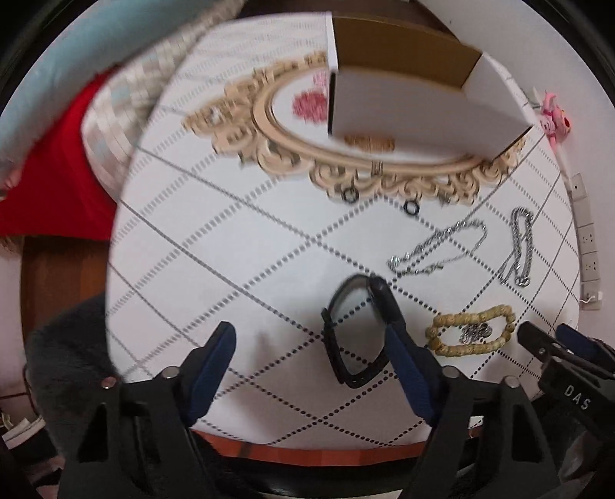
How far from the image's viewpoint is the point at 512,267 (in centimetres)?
15.6

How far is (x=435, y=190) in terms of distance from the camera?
6.60 inches

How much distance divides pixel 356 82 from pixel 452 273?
153 mm

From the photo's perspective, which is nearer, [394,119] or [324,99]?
[394,119]

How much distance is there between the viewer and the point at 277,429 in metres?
0.14

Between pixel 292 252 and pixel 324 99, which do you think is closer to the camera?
pixel 292 252

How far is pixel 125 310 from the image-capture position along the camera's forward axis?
15.9 cm

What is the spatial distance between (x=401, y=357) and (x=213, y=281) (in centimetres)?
13.3

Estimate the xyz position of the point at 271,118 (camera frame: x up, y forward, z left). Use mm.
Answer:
(127, 181, 34)

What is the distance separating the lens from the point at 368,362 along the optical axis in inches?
5.95

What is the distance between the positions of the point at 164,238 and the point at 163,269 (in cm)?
2.6

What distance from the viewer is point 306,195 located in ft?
0.56

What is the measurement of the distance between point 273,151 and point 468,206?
0.17 metres

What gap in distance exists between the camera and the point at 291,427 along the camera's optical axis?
144 mm

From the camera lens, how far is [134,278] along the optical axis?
16.3 cm

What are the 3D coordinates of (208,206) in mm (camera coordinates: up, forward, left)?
(43, 170, 79)

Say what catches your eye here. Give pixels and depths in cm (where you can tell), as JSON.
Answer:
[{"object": "thin silver chain", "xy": [438, 250]}, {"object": "teal duvet", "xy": [58, 58]}, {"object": "white tablecloth", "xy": [238, 246], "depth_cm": 16.5}, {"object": "open cardboard box", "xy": [415, 100], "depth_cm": 12.5}, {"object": "black wristband", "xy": [358, 330], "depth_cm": 15.5}, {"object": "wooden bead bracelet", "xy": [471, 335]}]
